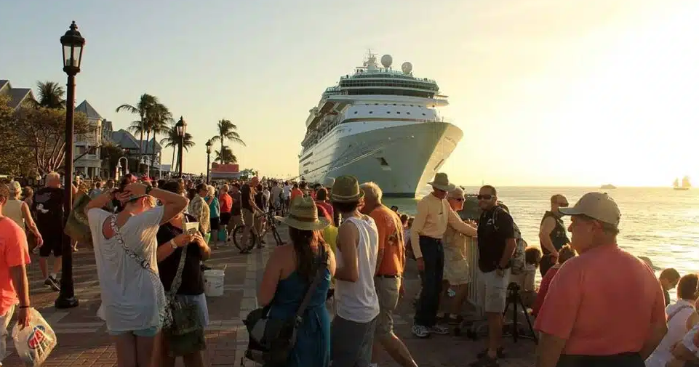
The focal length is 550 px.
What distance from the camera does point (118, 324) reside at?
354 cm

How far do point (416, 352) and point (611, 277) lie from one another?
3583mm

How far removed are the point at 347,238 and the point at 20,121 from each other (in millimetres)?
47296

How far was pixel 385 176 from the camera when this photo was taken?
49053 millimetres

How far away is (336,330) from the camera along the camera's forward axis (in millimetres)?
3944

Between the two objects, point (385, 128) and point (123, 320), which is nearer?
point (123, 320)

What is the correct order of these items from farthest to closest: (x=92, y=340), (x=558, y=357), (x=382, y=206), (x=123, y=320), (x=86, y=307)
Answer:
(x=86, y=307) > (x=92, y=340) > (x=382, y=206) > (x=123, y=320) > (x=558, y=357)

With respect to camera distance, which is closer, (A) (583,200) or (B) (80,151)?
(A) (583,200)

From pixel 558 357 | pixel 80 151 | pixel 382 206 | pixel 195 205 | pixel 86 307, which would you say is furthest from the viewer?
pixel 80 151

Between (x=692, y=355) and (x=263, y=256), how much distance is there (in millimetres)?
10034

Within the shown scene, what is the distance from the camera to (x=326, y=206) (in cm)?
847

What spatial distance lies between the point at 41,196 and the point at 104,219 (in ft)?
21.4

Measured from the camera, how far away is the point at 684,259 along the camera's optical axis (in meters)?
21.9

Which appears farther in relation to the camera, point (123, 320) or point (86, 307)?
point (86, 307)

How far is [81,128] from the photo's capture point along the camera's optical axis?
4618 centimetres

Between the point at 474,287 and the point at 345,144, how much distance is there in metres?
41.5

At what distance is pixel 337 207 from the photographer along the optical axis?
13.2ft

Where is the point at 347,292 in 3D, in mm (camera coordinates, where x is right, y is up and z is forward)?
(-16, -788, 3966)

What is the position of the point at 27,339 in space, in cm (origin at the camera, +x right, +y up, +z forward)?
(-234, -113, 400)

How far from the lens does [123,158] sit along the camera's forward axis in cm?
2039

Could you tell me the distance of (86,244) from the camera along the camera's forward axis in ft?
14.0

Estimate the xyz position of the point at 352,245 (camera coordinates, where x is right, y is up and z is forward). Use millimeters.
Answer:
(20, -427, 3792)

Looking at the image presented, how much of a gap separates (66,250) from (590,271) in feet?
23.4
